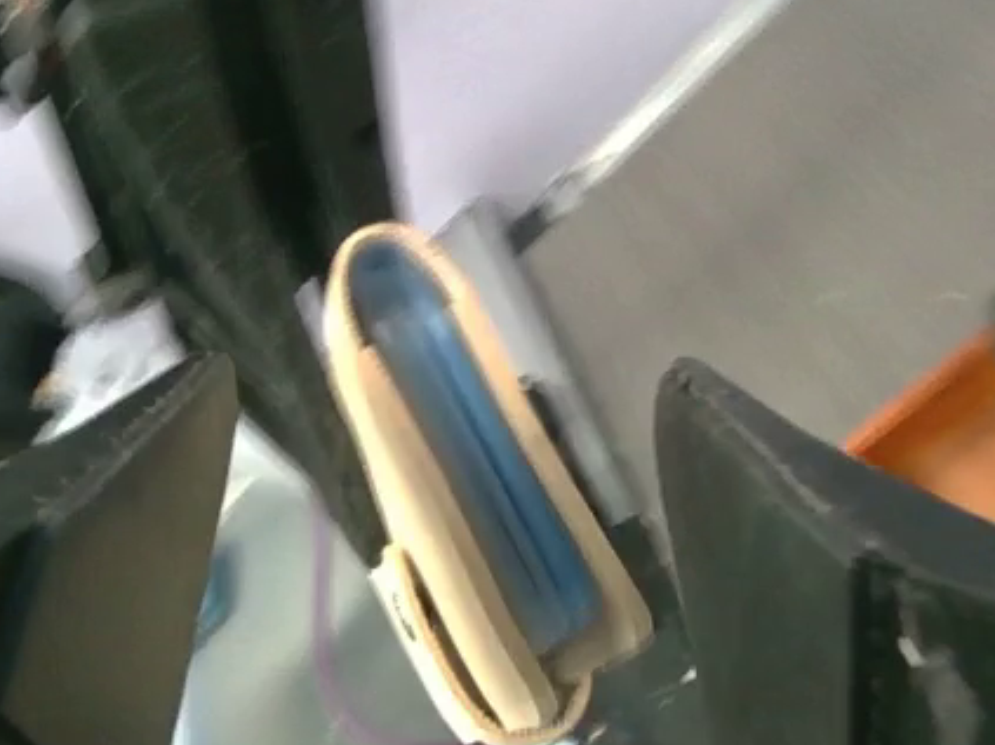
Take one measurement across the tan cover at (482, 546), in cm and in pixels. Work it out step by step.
Physical span ≈ 7.6 cm
Opposite edges: (332, 271), (576, 718)
Span in the image = √((576 − 332)² + (718 − 271)²) = 509 px
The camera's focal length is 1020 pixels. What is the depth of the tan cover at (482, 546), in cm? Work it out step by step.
Depth = focal length × physical span ÷ span in the image = 1020 × 7.6 ÷ 509 = 15.2 cm
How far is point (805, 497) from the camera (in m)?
0.090
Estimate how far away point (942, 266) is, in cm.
55.0
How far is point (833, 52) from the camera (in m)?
0.668
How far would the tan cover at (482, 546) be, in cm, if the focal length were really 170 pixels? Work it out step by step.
Depth = focal length × physical span ÷ span in the image = 170 × 7.6 ÷ 509 = 2.5 cm
